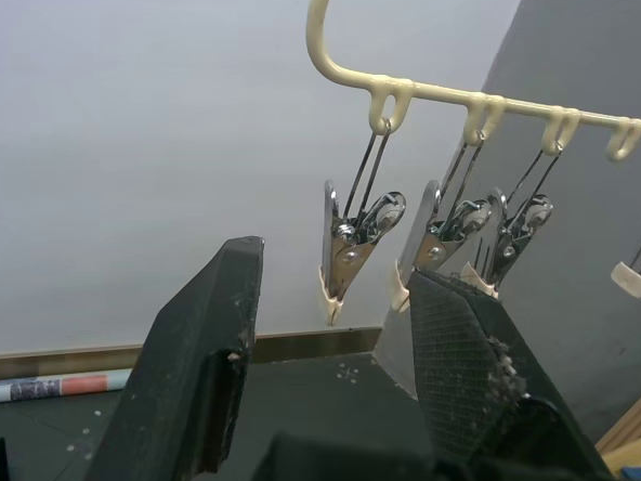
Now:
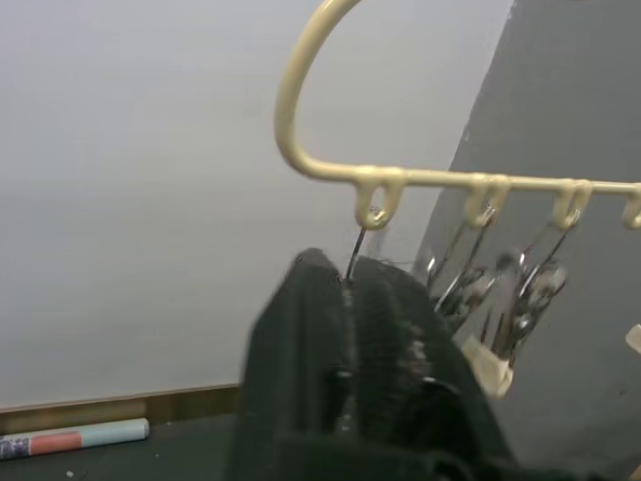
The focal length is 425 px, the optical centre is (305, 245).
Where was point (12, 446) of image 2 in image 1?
[45, 386]
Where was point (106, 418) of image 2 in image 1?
[129, 364]
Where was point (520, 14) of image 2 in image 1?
out of view
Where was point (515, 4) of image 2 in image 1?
out of view
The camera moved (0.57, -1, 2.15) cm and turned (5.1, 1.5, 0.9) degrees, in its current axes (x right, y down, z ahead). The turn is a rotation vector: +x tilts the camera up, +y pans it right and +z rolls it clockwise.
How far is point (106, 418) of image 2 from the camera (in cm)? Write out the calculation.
Same point in image 1: (129, 364)
Lens distortion: small
Without the rotation = (129, 364) rotated by (-5.1, -1.5, -0.9) degrees = (113, 411)
Disparity in x = 113 − 106 = 7 px, too small to triangulate
Depth ≈ 89.5 cm
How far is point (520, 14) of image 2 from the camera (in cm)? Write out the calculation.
Same point in image 1: out of view, so can't triangulate
Depth ≈ 77.7 cm
